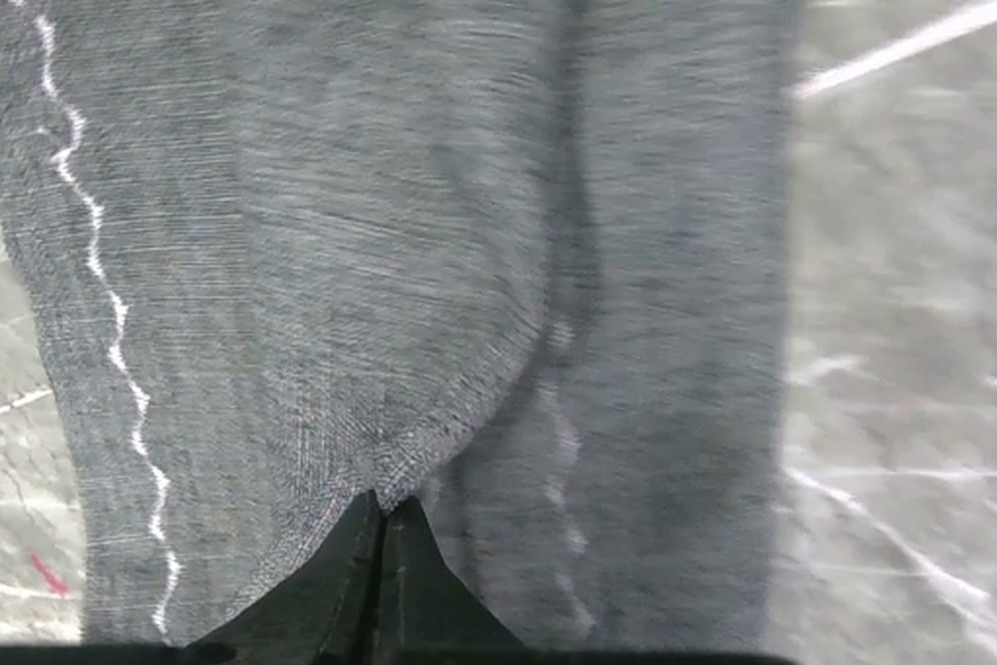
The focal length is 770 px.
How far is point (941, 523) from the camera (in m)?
0.17
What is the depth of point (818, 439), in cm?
16.2
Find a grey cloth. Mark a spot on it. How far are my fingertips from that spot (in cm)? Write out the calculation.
Where the fingertips would meet: pixel (385, 514), depth ≈ 14.9 cm
Grey cloth: pixel (426, 223), depth ≈ 14.7 cm
Ahead = object depth - fingertip depth = 14.7 - 14.9 = -0.2 cm
Right of the fingertips ≈ 0.8 cm
Down from the fingertips ≈ -5.6 cm
Straight-line distance = sqrt(ahead^2 + right^2 + down^2) = sqrt((-0.2)^2 + 0.8^2 + (-5.6)^2) = 5.7 cm
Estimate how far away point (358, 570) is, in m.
0.10
